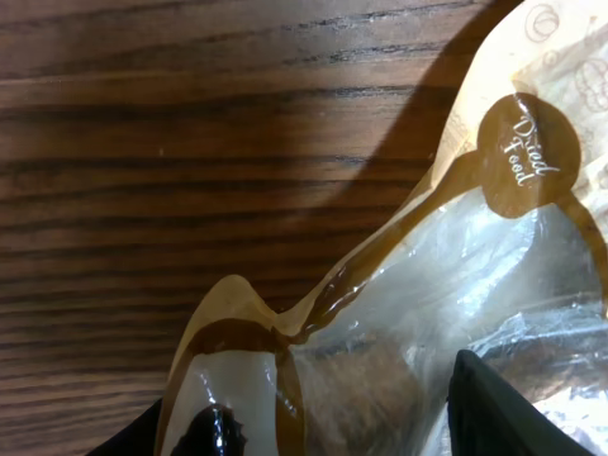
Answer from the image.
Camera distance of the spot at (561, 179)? 8.3 centimeters
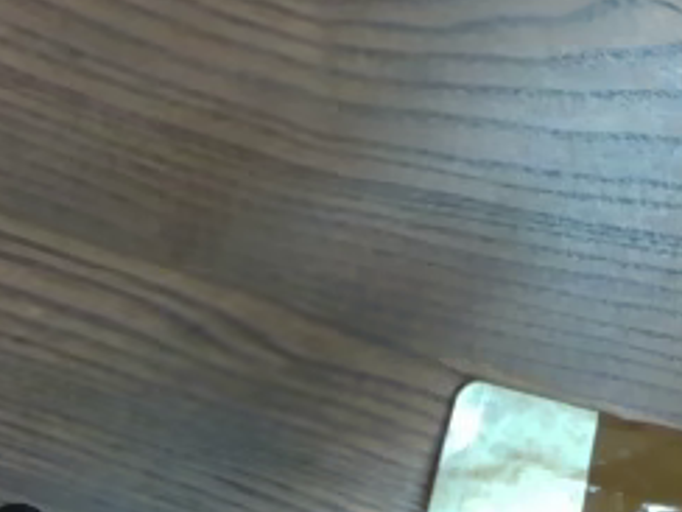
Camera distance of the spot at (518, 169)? 26.6 centimeters
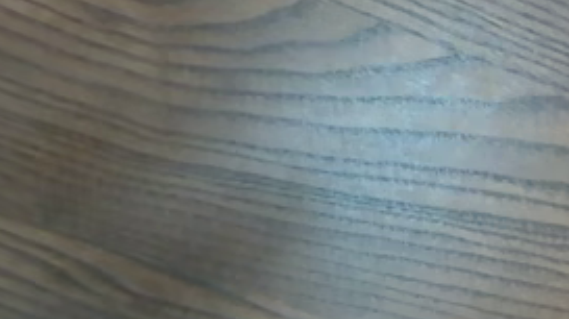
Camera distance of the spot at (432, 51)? 27.5 centimeters
